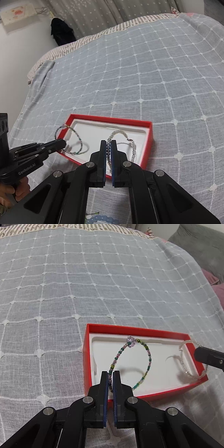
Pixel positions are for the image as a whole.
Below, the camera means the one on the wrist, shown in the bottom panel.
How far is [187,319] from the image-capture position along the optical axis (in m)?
0.348

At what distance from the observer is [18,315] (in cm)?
19.6

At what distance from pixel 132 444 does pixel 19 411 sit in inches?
5.96

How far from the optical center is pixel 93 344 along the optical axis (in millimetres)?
154

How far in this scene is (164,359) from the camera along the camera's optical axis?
174mm

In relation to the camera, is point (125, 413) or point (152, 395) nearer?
point (125, 413)

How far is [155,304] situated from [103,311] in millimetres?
178

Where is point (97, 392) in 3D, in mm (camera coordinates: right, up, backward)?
(-11, -42, -88)

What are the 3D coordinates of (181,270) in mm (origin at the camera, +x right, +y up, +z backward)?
(338, 322, -486)

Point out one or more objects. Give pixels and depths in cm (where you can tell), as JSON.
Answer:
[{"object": "grey headboard cushion", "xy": [215, 258]}, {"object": "green-and-purple beaded bracelet", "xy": [149, 355]}, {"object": "red box", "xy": [129, 331], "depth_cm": 17.2}]

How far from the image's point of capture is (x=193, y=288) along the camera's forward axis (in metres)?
0.463

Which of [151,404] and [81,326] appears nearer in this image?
[151,404]

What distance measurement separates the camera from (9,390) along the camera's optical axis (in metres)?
0.116

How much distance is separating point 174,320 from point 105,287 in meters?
0.217

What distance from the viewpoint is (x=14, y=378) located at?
5.08 inches

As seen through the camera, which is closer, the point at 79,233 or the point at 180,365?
the point at 180,365

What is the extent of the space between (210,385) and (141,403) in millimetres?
261

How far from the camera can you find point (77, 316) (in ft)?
0.758
